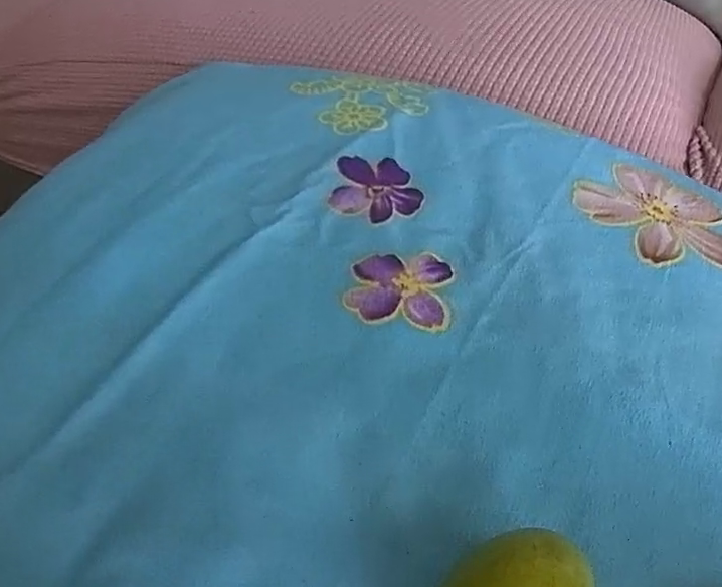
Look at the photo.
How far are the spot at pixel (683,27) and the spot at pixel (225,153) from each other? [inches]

Best guess: 23.8 in.

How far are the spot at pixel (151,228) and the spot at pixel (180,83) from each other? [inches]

Best guess: 6.2 in.

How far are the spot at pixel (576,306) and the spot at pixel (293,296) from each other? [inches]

Best guess: 4.3 in.

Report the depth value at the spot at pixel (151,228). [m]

That's 0.256 m.

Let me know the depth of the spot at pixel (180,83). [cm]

37.0 cm, roughly.

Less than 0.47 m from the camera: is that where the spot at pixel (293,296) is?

yes

